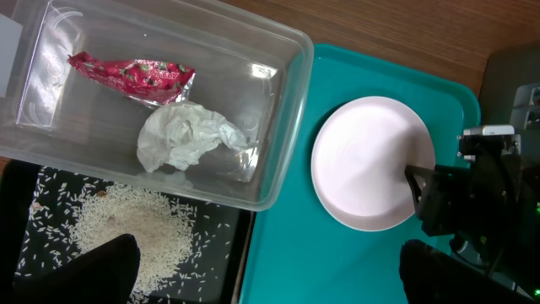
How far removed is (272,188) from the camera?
27.4 cm

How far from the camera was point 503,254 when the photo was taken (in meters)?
0.248

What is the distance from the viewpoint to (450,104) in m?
0.420

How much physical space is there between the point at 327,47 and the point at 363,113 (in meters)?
0.103

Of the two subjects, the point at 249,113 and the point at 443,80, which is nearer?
the point at 249,113

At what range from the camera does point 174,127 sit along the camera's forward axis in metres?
0.308

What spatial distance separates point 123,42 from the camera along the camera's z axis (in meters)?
0.338

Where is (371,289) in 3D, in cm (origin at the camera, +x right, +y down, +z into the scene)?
(14.9, 20.3, 40.6)

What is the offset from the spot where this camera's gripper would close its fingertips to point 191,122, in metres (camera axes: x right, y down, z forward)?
(-0.093, -0.070, 0.224)

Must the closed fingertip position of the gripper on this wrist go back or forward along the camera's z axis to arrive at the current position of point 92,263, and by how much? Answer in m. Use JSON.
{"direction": "back", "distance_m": 0.024}

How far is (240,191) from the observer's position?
1.145ft

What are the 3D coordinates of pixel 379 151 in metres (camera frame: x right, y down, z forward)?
(0.156, -0.002, 0.397)

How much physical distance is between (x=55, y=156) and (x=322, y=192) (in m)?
0.308

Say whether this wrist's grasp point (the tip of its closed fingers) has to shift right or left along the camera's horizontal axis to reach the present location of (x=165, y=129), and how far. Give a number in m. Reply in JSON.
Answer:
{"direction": "left", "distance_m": 0.116}

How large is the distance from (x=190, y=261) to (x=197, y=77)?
0.794ft

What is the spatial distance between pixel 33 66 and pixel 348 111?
1.287 ft

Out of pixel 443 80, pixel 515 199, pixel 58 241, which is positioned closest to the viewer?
pixel 515 199

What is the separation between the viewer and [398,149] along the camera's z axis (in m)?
0.402

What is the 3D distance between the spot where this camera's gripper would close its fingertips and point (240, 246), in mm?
294

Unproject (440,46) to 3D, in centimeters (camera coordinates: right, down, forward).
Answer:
(25.9, -16.3, 41.7)

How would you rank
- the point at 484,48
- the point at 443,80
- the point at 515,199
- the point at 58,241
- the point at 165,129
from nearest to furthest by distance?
the point at 515,199 < the point at 165,129 < the point at 58,241 < the point at 443,80 < the point at 484,48

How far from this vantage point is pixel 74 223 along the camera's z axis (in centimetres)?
33.5

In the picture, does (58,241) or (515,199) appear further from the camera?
(58,241)

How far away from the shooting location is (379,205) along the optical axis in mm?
400

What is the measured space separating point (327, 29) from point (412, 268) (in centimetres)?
36.8

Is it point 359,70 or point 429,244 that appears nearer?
point 359,70

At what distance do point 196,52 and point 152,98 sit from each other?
84mm
